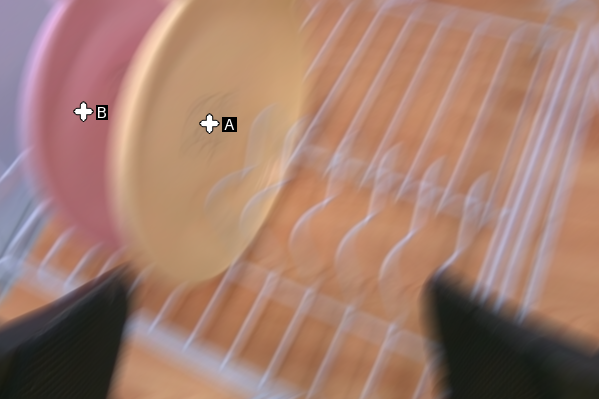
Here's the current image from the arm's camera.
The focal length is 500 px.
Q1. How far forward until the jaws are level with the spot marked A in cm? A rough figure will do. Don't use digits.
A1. seventeen centimetres

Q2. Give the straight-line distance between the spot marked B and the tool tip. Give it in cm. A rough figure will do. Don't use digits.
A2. twenty-one centimetres

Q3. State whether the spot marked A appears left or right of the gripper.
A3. left

